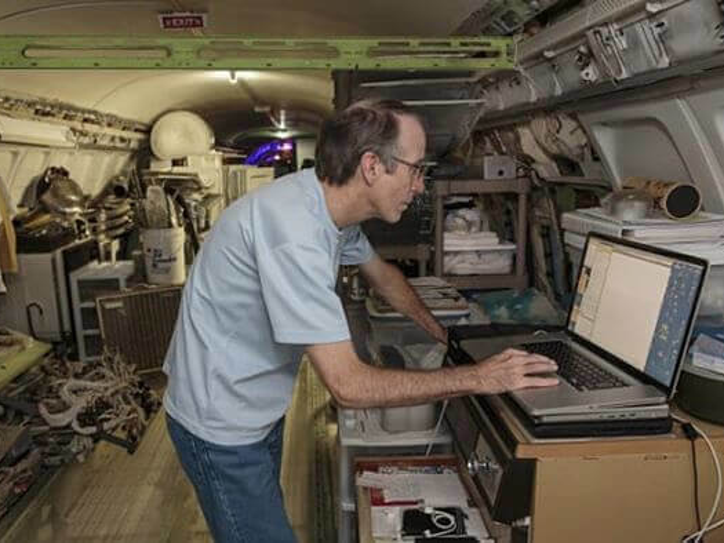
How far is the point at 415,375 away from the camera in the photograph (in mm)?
1259

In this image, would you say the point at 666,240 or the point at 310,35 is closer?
the point at 666,240

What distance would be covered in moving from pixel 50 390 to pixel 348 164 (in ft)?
8.79

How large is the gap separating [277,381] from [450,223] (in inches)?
51.6

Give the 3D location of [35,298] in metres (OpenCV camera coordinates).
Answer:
(-2.26, 0.19, 4.10)

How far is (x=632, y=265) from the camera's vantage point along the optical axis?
1379 mm

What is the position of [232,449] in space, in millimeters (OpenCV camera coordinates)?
(-322, 444, 1486)

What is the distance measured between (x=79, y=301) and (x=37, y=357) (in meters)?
0.96

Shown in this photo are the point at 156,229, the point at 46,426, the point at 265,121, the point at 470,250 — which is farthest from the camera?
the point at 265,121

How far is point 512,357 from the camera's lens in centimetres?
127

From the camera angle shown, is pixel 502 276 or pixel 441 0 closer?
pixel 441 0

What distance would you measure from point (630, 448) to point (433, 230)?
156cm

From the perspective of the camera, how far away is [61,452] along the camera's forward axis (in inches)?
118

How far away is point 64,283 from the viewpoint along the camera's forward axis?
4.13m

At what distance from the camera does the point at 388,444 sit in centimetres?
182

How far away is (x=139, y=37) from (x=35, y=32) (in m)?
1.57

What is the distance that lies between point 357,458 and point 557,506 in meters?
0.75

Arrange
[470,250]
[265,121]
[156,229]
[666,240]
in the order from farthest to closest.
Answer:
[265,121]
[156,229]
[470,250]
[666,240]

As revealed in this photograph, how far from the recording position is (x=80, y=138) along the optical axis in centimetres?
473

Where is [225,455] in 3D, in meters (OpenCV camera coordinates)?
(-0.34, 0.46, 1.49)

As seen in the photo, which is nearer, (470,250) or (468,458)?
(468,458)

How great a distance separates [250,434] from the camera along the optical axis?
4.91 ft

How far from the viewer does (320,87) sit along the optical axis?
5655 mm
